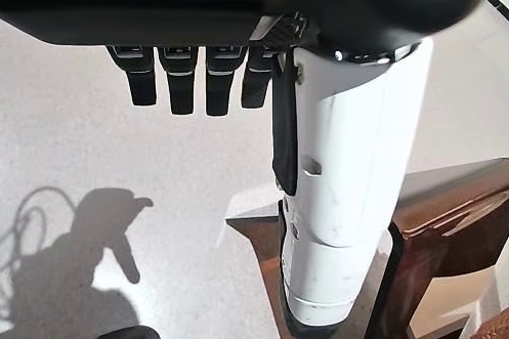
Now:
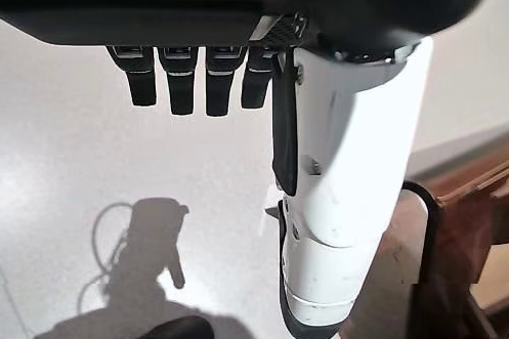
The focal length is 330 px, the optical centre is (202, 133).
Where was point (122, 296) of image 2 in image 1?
[67, 299]
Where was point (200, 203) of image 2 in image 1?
[161, 205]
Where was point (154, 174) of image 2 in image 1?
[116, 170]
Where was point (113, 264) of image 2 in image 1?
[59, 262]
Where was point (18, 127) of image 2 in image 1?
out of view
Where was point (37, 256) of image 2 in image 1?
out of view
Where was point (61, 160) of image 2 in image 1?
[16, 141]
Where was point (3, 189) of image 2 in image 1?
out of view
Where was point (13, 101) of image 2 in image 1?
out of view
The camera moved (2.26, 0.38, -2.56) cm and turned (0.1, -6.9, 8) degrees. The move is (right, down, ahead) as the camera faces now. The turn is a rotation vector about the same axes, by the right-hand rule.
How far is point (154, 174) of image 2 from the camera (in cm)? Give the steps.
Match in image 1: (116, 170)
Lens distortion: small
Without the rotation = (116, 170) rotated by (-0.1, 6.9, -8) degrees = (163, 178)
Disparity in x = 163 - 154 = 9 px, too small to triangulate
Depth by eye ≈ 65.1 cm
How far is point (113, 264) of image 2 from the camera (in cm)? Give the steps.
Match in image 1: (59, 262)
Lens distortion: small
Without the rotation = (59, 262) rotated by (-0.1, 6.9, -8) degrees = (122, 273)
Disparity in x = 122 - 113 = 9 px, too small to triangulate
Depth by eye ≈ 57.0 cm
